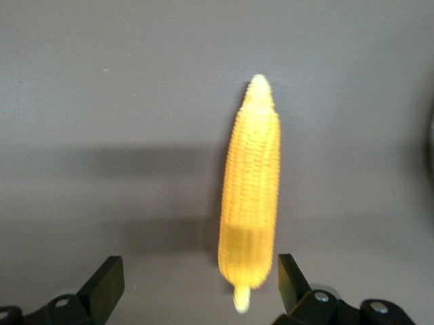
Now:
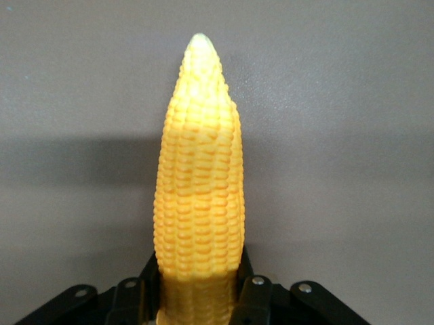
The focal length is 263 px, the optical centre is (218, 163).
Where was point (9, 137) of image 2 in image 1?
[124, 131]
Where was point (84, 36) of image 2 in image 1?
[172, 71]
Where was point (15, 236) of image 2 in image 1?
[125, 192]
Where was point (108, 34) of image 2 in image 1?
[186, 69]
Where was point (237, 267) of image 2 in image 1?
on the gripper
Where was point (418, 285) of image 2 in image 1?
[376, 225]
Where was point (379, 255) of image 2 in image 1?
[351, 206]
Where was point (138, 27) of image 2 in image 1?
[204, 65]
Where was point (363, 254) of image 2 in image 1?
[341, 205]
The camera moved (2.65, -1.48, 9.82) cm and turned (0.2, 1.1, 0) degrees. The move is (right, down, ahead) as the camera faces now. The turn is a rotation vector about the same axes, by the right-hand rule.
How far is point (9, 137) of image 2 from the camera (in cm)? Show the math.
Same point in image 1: (124, 131)
Lens distortion: small
Without the rotation = (124, 131) rotated by (-0.2, -1.1, 0) degrees = (118, 132)
Parallax in x = 118 - 9 = 109 px
Pixels from centre = 118 - 218 = -100 px
Depth = (focal length × move right - pixels from centre × move ahead) / parallax = (263 × 2.65 - (-100) × 9.82) / 109 = (696.95 - (-982)) / 109 = 1678.95 / 109 = 15.4 cm
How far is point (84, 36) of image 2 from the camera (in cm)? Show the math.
Same point in image 1: (172, 71)
Lens distortion: small
Without the rotation = (172, 71) rotated by (-0.2, -1.1, 0) degrees = (167, 72)
Parallax in x = 167 - 84 = 83 px
Pixels from centre = 167 - 218 = -51 px
Depth = (focal length × move right - pixels from centre × move ahead) / parallax = (263 × 2.65 - (-51) × 9.82) / 83 = (696.95 - (-500.82)) / 83 = 1197.77 / 83 = 14.4 cm
